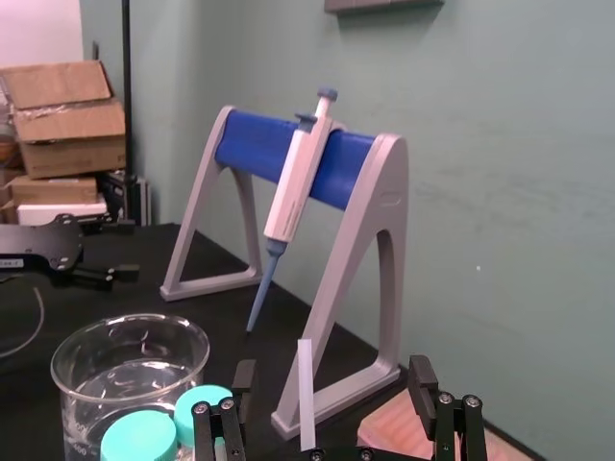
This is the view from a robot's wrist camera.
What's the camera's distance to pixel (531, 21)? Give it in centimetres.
55.2cm
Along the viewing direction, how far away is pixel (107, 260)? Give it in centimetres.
63.1cm
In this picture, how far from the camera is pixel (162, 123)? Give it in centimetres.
152.4cm
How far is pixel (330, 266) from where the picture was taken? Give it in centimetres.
32.3cm
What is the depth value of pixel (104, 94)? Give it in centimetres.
161.1cm
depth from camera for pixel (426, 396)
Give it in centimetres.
15.4cm
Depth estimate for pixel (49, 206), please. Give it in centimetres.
157.2cm
